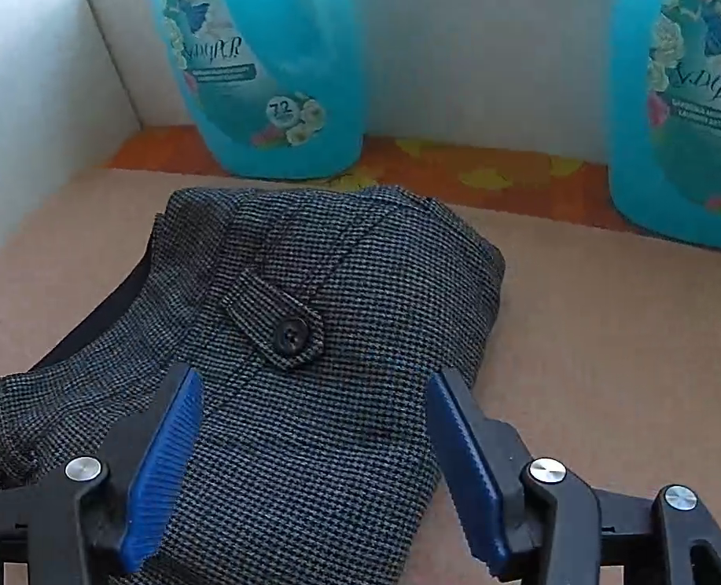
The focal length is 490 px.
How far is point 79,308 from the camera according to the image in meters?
0.306

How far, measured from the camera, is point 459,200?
0.333 m

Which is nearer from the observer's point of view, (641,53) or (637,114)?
(641,53)

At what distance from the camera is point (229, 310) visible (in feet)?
0.750

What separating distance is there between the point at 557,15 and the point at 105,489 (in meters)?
0.337

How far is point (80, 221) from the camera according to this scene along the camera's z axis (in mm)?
384

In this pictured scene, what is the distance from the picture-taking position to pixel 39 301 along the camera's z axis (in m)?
0.317

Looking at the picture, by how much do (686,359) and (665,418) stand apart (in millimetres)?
41

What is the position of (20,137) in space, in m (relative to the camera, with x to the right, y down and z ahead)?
(-0.326, -0.147, 0.366)

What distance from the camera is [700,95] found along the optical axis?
200 millimetres

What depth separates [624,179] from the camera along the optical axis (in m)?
0.283

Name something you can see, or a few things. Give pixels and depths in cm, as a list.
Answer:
- blue jugs (257, 32): 28.1 cm

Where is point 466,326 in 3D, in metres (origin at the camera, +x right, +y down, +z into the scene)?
(0.049, 0.016, 0.218)

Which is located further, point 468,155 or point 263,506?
point 468,155

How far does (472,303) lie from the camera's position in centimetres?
22.6

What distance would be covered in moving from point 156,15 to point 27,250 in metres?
0.242

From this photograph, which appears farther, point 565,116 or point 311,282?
point 565,116

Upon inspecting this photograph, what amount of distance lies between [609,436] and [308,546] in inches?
5.75
